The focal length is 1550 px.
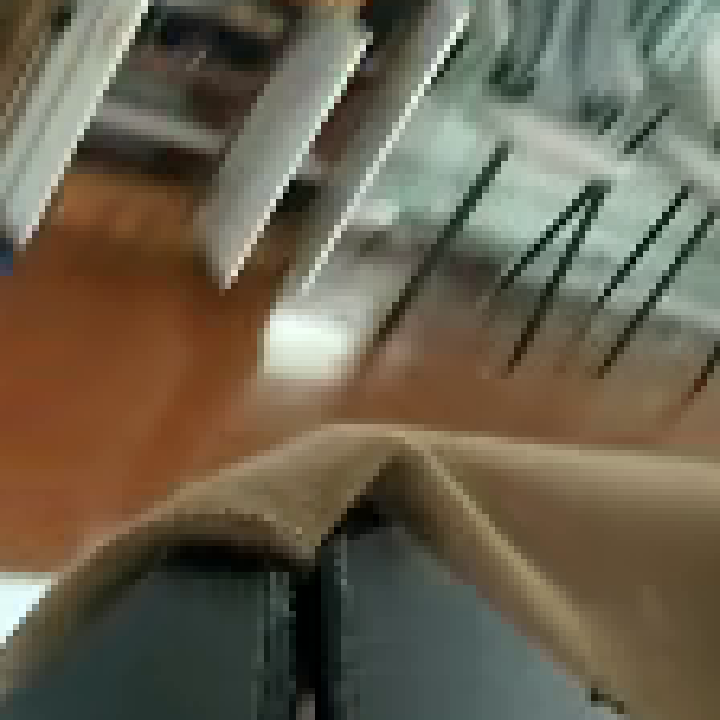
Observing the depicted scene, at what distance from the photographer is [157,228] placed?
280.9 centimetres

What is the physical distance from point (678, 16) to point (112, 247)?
55.90 inches

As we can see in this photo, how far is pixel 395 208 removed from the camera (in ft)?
10.609

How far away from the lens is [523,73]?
10.510ft

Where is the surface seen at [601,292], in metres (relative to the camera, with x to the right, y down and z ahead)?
(0.560, -0.157, 3.602)

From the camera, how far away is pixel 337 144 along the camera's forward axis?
2933 mm

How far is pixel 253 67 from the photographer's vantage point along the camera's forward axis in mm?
2712

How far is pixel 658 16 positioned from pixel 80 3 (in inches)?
58.11

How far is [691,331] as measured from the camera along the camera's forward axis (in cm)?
377.8

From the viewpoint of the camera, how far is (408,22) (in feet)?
9.250

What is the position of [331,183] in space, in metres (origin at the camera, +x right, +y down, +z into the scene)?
(-0.055, -0.339, 2.952)

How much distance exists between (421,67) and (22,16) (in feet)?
2.654

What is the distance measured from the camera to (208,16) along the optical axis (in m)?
2.588

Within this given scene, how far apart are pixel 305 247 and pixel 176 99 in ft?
1.448

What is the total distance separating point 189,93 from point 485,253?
0.939 meters

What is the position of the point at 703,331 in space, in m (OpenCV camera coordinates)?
(0.839, -0.071, 3.793)

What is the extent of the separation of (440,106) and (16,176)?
40.97 inches

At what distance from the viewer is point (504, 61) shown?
3.159 m
